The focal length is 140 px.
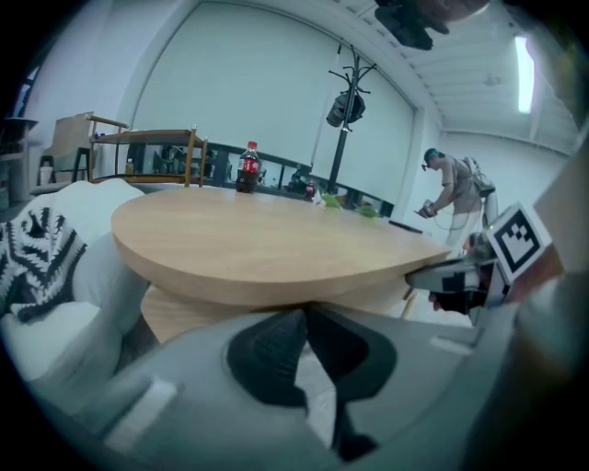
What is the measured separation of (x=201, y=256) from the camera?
0.06 meters

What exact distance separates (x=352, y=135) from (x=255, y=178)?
144.2 cm

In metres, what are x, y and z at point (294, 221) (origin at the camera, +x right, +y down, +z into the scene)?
(-0.006, -0.013, 0.173)

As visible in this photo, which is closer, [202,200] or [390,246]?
[390,246]

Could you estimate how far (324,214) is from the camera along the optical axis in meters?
0.29

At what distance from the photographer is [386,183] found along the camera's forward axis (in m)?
1.73

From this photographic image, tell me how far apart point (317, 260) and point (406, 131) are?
272.9 cm

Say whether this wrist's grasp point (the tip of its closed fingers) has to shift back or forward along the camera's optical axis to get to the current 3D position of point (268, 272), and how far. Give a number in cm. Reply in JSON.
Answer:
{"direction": "back", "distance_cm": 4.8}

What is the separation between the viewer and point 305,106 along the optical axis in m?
1.01

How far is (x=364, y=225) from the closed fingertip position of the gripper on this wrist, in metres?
0.23

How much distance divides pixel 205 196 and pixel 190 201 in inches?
2.61

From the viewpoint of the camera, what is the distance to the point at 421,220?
7.372ft

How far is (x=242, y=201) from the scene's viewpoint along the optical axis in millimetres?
242

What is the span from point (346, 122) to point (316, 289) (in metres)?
1.06

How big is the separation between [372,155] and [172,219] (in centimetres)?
195.6

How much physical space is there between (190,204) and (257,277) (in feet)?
0.52

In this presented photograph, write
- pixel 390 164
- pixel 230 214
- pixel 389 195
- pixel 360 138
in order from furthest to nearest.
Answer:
pixel 389 195, pixel 390 164, pixel 360 138, pixel 230 214

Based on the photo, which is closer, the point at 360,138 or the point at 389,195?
the point at 360,138

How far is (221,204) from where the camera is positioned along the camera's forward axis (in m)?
0.18

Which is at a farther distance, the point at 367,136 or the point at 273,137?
the point at 367,136

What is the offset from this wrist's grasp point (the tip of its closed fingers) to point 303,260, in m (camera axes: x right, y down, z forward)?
(-0.005, -0.036, -0.030)

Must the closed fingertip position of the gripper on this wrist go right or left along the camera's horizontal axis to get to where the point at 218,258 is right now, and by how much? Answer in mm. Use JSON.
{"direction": "left", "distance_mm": 47}

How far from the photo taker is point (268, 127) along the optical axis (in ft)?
3.24

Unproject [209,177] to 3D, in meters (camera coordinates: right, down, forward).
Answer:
(-0.798, -0.487, 1.065)

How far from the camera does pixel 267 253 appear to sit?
0.260 ft

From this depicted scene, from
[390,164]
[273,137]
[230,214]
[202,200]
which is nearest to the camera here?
[230,214]

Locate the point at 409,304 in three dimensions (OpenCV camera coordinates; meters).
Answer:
(0.533, 0.352, 0.518)
